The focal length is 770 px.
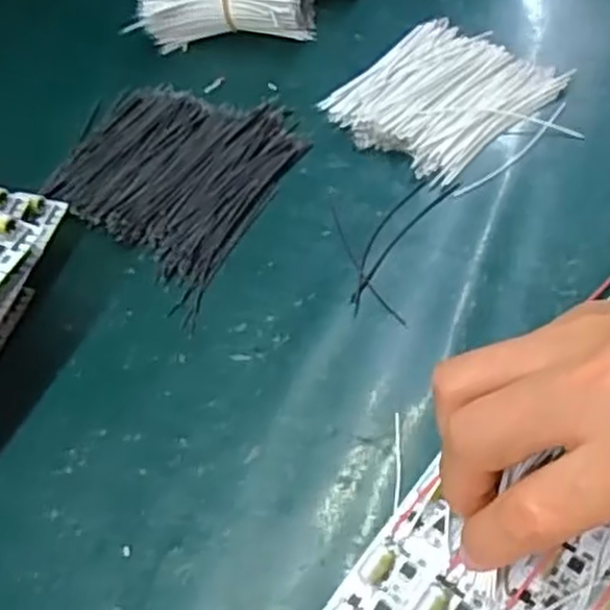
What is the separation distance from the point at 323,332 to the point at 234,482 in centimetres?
7.2

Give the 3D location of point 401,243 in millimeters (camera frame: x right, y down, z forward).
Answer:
(44, -28, 342)

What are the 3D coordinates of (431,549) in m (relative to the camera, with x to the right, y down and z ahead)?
(0.044, 0.085, 0.270)

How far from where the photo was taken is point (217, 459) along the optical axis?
300mm

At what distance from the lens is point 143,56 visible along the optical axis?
0.431m

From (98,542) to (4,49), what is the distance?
0.293m

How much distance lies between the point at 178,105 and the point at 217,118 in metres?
0.022

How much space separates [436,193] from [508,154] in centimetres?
4.1

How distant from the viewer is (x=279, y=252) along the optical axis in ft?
1.143

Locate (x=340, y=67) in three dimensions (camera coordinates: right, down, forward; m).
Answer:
(0.019, -0.127, 0.409)

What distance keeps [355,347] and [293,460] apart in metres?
0.053

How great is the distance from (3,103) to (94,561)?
25.9 centimetres

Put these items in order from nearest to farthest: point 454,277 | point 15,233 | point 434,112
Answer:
point 15,233, point 454,277, point 434,112

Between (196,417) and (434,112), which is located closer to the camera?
(196,417)

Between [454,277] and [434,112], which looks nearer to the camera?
[454,277]

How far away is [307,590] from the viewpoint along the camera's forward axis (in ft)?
0.881

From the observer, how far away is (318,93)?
400 millimetres

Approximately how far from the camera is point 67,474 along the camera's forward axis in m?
0.304

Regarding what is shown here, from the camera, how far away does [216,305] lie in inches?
13.27

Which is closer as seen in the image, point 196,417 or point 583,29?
point 196,417

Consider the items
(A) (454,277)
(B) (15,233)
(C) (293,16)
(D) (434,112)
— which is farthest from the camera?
(C) (293,16)

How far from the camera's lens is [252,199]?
1.187 ft

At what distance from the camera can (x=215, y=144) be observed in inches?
14.97
